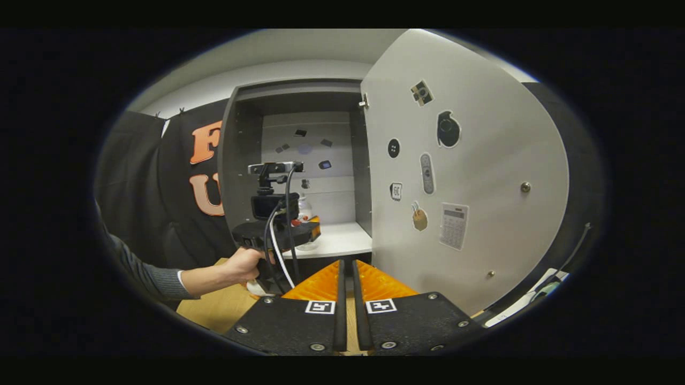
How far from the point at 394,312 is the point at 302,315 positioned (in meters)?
0.04

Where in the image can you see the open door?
[481, 177]

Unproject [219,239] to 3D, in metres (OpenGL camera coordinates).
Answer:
(-0.563, -0.218, -0.600)

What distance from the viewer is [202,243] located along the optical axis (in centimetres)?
56.2

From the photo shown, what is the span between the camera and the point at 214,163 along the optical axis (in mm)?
493

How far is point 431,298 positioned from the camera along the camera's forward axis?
2.37 inches

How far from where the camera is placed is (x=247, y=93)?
239mm

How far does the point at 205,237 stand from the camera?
574mm

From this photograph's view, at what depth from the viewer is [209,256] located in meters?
0.57

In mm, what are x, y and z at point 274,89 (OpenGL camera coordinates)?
(-137, 241, -252)

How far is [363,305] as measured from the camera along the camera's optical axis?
0.218ft

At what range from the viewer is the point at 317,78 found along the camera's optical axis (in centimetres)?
25.4
